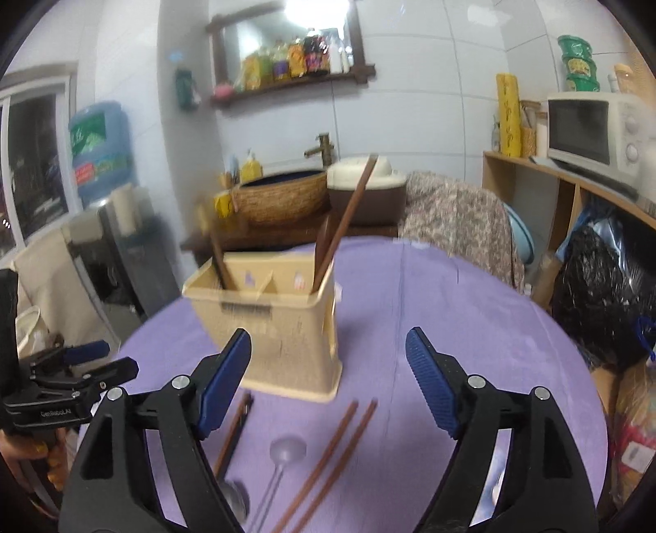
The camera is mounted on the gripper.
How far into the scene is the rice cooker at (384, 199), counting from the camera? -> 66.5 centimetres
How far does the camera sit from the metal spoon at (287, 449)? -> 20.9 centimetres
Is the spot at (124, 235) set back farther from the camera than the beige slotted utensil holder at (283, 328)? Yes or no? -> yes
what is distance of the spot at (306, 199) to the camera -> 79.6 centimetres
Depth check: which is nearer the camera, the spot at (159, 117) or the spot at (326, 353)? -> the spot at (326, 353)
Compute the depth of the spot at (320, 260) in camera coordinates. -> 22.5 centimetres
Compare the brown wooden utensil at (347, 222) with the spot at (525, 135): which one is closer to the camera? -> the brown wooden utensil at (347, 222)
